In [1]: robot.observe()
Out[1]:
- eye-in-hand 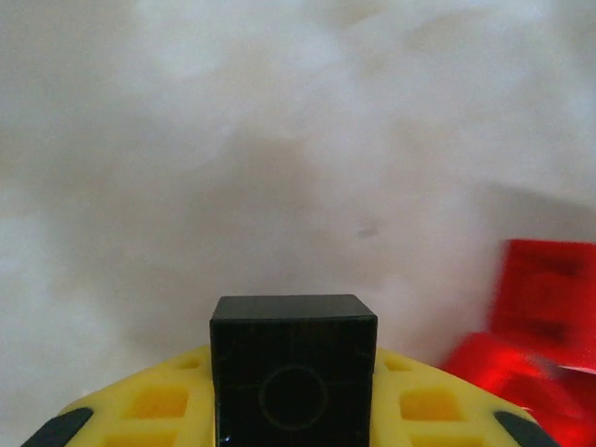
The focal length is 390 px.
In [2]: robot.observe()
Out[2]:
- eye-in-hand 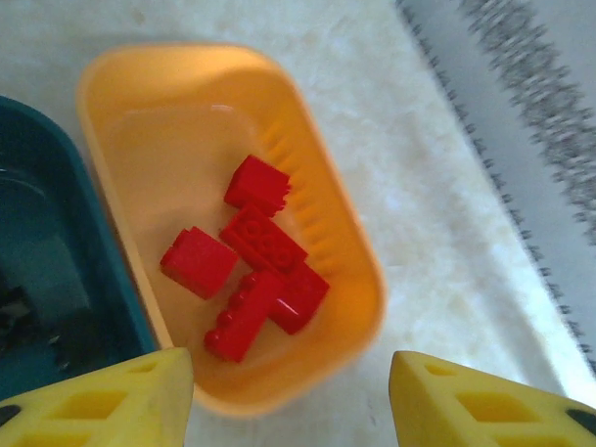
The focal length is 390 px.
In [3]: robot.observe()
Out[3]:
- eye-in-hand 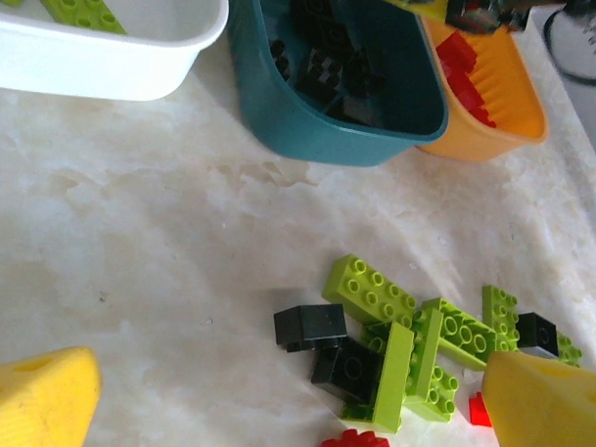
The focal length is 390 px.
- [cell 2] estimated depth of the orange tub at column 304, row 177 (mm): 319
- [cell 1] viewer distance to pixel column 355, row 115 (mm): 118
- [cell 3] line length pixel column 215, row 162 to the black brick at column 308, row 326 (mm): 125
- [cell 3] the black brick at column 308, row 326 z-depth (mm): 214
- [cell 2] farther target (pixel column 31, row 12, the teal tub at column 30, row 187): pixel column 31, row 12
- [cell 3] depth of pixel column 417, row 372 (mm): 246
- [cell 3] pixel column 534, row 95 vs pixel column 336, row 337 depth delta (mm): 184
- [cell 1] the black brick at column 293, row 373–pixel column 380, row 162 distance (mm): 74
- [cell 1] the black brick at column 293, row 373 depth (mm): 66
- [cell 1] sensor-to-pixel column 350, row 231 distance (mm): 117
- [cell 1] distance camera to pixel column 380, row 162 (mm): 119
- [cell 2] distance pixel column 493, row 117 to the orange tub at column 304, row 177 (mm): 385
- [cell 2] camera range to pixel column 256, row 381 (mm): 255
